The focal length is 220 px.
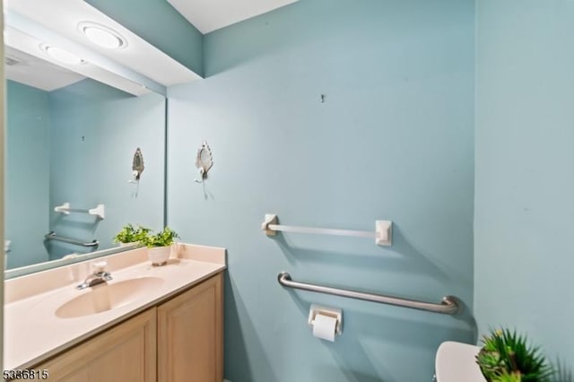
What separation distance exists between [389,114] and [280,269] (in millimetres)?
998

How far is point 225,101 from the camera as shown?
1.42 m

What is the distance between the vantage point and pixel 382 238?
0.99 meters

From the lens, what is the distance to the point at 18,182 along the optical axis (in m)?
1.01

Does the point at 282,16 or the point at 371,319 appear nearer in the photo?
the point at 371,319

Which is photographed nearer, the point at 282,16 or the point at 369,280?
the point at 369,280

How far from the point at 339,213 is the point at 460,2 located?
1051 millimetres

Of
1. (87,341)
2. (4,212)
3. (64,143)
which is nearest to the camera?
(4,212)

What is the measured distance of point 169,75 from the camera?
57.9 inches

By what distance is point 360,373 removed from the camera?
1.09 metres

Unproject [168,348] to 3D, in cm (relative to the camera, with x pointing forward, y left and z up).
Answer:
(102, 56, -74)

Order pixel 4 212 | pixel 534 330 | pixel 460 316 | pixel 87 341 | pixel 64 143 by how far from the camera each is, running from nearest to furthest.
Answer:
pixel 4 212 → pixel 534 330 → pixel 87 341 → pixel 460 316 → pixel 64 143

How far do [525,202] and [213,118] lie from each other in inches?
59.1

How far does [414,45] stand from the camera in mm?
994

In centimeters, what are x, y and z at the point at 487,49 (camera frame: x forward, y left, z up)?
(81, -75, 53)

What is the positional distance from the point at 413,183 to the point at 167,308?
1.28 meters

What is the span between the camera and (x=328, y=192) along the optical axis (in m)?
1.15

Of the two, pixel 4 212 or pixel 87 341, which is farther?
pixel 87 341

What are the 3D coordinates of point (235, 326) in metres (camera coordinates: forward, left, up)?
(1.37, 0.32, -0.85)

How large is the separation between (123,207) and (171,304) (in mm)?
810

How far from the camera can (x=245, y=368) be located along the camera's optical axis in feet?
4.39

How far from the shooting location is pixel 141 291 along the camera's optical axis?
1.21m

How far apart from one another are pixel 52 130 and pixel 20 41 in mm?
391
